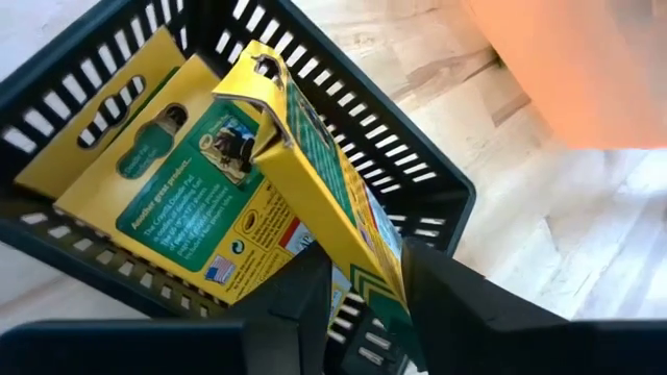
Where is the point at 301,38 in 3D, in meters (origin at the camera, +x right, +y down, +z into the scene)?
(-0.013, -0.057, 0.126)

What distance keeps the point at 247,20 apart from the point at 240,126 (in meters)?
0.040

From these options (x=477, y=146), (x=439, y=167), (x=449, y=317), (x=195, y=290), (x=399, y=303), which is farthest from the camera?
(x=477, y=146)

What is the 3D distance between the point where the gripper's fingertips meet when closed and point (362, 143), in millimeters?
59

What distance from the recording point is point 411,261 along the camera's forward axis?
94mm

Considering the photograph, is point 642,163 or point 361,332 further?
point 642,163

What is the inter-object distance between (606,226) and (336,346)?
32.8cm

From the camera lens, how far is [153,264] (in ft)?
0.372

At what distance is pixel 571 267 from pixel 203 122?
0.320m

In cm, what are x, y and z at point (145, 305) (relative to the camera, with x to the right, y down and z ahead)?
(-5.3, 3.2, 9.3)

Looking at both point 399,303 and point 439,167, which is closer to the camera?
point 399,303

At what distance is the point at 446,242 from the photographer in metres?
0.149

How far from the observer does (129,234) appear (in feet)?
0.362

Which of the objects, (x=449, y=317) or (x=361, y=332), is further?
(x=361, y=332)

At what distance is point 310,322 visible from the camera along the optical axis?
0.230 ft

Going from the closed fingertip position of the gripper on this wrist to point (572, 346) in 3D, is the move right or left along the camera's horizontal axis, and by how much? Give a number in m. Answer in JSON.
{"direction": "right", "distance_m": 0.017}

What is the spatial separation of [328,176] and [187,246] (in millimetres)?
61

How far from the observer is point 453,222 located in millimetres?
153

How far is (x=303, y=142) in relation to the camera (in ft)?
0.293

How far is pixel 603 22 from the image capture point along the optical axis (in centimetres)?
20.3

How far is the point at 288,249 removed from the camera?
0.449ft

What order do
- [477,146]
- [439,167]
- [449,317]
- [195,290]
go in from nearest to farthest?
[449,317] < [195,290] < [439,167] < [477,146]

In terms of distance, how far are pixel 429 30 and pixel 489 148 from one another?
0.095 m

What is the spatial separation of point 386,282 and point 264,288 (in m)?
0.039

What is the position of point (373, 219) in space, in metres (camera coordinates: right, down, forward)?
(0.013, 0.010, 0.117)

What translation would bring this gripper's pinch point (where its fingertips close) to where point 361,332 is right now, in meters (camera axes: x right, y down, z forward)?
(0.000, 0.039, 0.028)

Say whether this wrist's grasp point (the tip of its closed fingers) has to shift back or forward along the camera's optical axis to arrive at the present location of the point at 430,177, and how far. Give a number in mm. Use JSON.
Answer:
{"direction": "forward", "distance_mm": 47}
